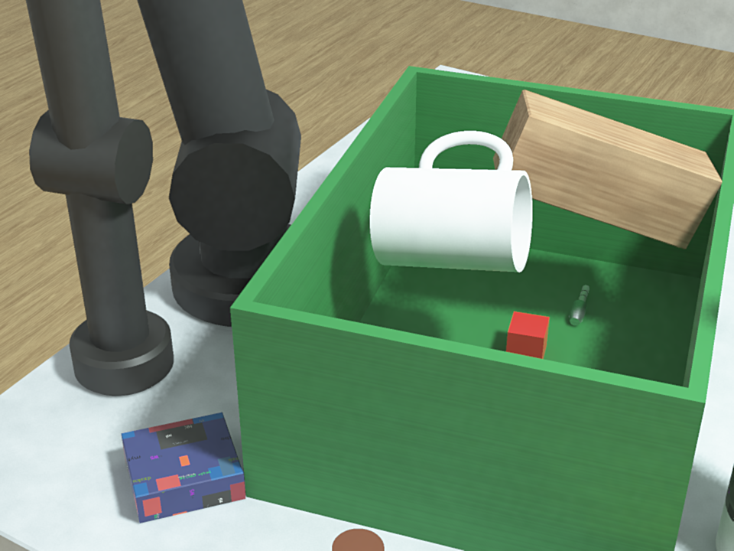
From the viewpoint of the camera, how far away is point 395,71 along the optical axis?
3060mm

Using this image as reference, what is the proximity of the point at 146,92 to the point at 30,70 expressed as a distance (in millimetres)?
358

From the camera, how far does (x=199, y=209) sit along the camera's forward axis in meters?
0.956

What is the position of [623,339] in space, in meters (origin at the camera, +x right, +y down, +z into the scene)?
(0.221, 0.055, 0.994)

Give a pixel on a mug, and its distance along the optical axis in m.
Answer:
[453,212], 0.831 m

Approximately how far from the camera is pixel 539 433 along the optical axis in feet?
2.368

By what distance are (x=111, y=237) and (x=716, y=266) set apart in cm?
44.0

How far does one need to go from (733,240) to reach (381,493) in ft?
1.695

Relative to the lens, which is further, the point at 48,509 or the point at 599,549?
the point at 48,509

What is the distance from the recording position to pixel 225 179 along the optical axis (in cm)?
94.0

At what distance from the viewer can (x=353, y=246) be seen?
95.6 cm

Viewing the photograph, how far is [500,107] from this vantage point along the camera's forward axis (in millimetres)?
1043

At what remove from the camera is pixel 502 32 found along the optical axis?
3.279 metres

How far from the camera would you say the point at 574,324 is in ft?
3.301

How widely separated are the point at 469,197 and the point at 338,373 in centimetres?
17.1

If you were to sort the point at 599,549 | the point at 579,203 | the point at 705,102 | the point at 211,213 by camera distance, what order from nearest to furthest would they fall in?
the point at 599,549, the point at 579,203, the point at 211,213, the point at 705,102

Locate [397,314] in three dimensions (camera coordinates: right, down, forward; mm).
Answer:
(27, 34, 1025)

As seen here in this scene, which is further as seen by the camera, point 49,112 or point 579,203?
point 579,203
